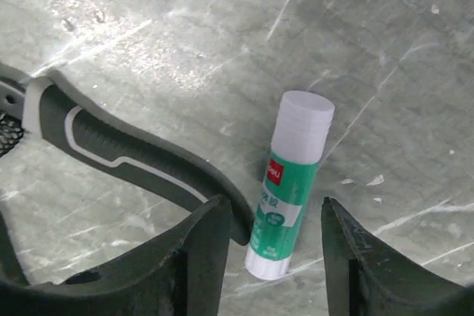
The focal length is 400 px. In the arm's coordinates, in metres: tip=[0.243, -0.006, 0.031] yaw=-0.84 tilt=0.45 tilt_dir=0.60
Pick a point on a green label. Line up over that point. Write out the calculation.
Green label: pixel (287, 182)
Spot straight below the gripper: (274, 193)
Offset right in the image ≈ 0.006 m
Offset up in the image ≈ 0.005 m
Image right, in the arm's axes = (cos(yaw), sin(yaw)) = (cos(-0.84), sin(-0.84)) = (0.667, -0.745)
Image up, in the arm's axes = (-sin(yaw), cos(yaw)) = (0.745, 0.667)
Move = offset right * image right + offset up * image up = 0.006 * (0.667, -0.745) + 0.005 * (0.745, 0.667) = (0.008, -0.001) m
Target = tip + move = (0.243, -0.006) + (0.008, -0.001) = (0.251, -0.007) m
Length of the move = sqrt(0.008^2 + (-0.001)^2) = 0.008 m
Already lined up (within 0.02 m)? 0.008 < 0.02, so yes
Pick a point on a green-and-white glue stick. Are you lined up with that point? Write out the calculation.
Green-and-white glue stick: pixel (304, 119)
Spot straight below the gripper: (274, 193)
Offset right in the image ≈ 0.011 m
Offset up in the image ≈ 0.030 m
Image right, in the arm's axes = (cos(yaw), sin(yaw)) = (cos(-0.84), sin(-0.84)) = (0.667, -0.745)
Image up, in the arm's axes = (-sin(yaw), cos(yaw)) = (0.745, 0.667)
Move = offset right * image right + offset up * image up = 0.011 * (0.667, -0.745) + 0.030 * (0.745, 0.667) = (0.030, 0.012) m
Target = tip + move = (0.243, -0.006) + (0.030, 0.012) = (0.273, 0.006) m
Length of the move = sqrt(0.030^2 + 0.012^2) = 0.032 m
Lined up (within 0.02 m)? 0.032 >= 0.02, so no
